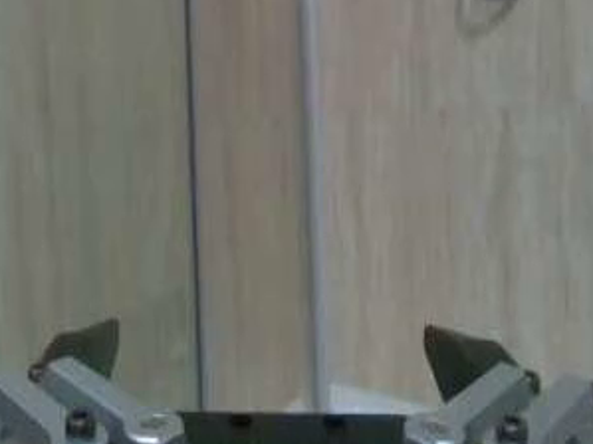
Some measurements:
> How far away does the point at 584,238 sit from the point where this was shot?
114.6 centimeters
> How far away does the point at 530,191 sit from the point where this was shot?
117.8 centimeters
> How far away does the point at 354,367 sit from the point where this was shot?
137.2 centimeters
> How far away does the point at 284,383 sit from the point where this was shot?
52.7 centimeters
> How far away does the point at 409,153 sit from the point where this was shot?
127.4 centimeters
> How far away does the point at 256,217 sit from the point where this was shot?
52.0 centimeters
